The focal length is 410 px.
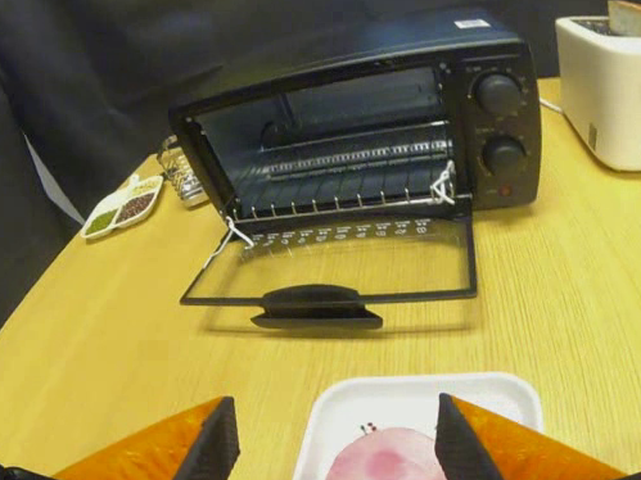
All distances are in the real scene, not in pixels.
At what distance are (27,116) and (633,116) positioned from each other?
3.999ft

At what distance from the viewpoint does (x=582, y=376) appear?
0.726 ft

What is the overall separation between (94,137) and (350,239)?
31.25 inches

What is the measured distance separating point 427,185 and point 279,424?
0.269 meters

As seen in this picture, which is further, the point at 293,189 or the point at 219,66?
the point at 219,66

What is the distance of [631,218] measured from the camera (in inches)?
12.28

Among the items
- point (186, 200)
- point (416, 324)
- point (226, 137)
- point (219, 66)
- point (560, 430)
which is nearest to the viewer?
point (560, 430)

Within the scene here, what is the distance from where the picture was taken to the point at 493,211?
38.0cm

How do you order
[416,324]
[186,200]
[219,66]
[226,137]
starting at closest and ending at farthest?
1. [416,324]
2. [226,137]
3. [186,200]
4. [219,66]

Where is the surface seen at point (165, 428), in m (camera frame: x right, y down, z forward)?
(-0.050, 0.068, 0.111)

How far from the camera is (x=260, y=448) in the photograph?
25.5 centimetres

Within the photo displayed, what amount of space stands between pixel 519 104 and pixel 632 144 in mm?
179

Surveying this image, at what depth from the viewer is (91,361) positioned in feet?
1.229

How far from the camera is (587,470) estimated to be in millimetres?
73

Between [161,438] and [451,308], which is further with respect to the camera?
[451,308]

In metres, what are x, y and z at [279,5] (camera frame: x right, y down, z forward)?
(-0.083, -0.494, 0.644)

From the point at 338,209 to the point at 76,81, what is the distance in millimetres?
789

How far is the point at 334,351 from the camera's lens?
310 mm

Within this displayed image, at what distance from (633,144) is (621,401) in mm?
308

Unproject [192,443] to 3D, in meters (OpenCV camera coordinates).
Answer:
(-0.038, 0.068, 0.103)

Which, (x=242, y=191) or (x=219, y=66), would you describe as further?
(x=219, y=66)

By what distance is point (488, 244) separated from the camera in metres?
0.351

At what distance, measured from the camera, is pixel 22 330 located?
0.469m
